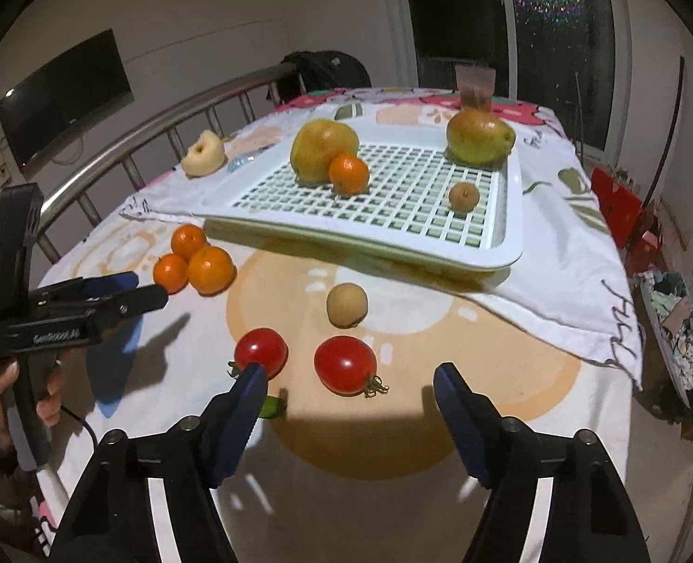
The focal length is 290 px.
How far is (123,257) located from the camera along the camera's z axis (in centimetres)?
29.1

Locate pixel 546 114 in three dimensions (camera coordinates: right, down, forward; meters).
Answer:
(0.496, -0.422, 0.494)

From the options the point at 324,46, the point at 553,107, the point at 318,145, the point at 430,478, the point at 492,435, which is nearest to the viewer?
the point at 492,435

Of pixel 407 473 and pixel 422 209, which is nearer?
pixel 407 473

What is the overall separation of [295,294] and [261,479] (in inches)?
5.00

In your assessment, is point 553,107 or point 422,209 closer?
point 422,209

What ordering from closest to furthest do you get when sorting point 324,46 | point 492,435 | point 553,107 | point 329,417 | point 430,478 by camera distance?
1. point 492,435
2. point 430,478
3. point 329,417
4. point 553,107
5. point 324,46

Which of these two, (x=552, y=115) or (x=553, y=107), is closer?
(x=552, y=115)

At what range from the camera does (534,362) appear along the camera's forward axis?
0.458 feet

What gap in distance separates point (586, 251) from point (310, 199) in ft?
0.852

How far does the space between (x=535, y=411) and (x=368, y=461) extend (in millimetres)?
95

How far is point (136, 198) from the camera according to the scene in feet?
1.278

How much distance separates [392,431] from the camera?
0.130m

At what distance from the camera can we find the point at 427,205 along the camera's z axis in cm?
23.7

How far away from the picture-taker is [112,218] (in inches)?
16.31

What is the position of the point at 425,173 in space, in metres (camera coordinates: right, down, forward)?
(0.084, -0.115, 0.282)

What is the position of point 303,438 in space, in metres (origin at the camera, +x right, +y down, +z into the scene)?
(-0.023, 0.083, 0.134)

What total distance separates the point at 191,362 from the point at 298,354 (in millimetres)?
83

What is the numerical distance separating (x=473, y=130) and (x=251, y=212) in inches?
9.10

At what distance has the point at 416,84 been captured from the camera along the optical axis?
1746 millimetres

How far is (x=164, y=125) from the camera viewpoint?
524 millimetres

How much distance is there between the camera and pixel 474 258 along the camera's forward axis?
0.495 feet

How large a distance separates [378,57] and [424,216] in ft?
6.769
